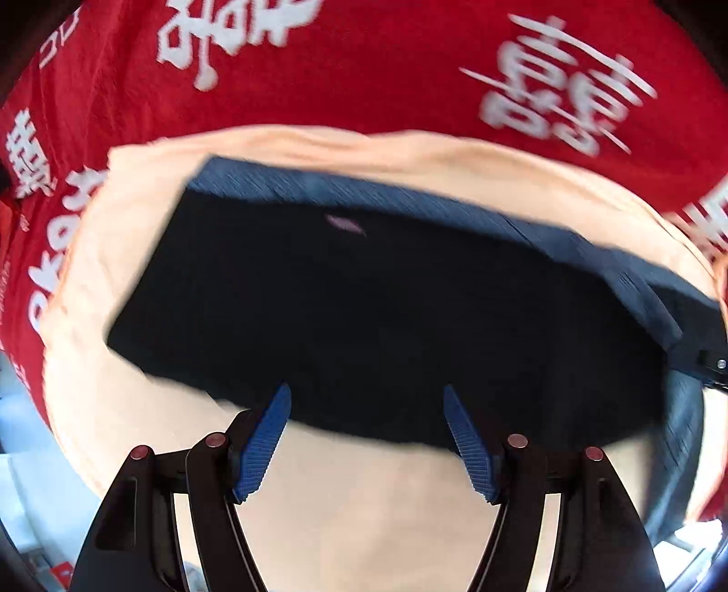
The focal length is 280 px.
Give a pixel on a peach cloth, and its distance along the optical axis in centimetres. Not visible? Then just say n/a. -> (364, 501), 16.9 centimetres
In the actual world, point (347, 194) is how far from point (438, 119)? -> About 13.6 centimetres
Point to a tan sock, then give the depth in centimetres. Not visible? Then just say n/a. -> n/a
